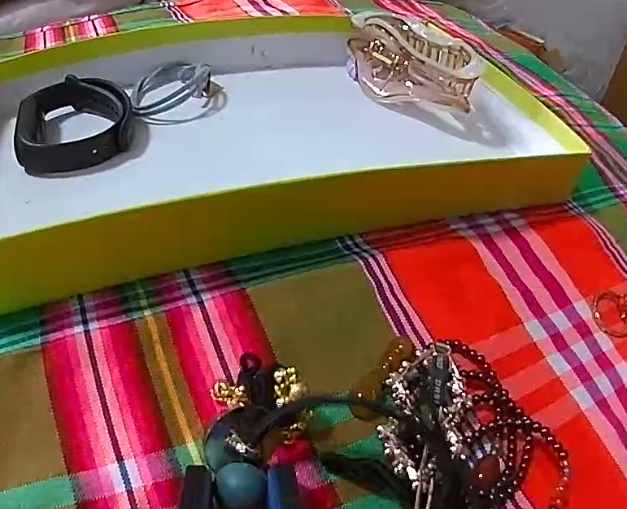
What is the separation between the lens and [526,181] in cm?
20.8

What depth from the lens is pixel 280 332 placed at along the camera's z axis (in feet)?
0.496

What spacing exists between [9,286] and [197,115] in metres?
0.131

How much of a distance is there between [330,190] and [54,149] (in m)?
0.111

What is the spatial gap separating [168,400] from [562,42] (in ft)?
4.766

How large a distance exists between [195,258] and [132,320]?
0.030 metres

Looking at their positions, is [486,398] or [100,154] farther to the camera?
[100,154]

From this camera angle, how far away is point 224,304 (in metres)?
0.154

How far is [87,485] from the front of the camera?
10.9 cm

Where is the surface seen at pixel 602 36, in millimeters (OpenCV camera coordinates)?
(826, -651, 1154)

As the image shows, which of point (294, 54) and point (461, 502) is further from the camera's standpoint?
point (294, 54)

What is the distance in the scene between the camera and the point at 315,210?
0.167 meters

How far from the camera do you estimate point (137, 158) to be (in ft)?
0.665

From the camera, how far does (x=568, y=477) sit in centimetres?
13.1

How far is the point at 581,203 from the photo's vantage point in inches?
9.54

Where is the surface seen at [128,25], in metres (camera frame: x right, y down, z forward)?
(-0.122, -0.169, 0.313)

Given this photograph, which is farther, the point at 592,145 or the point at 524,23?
the point at 524,23
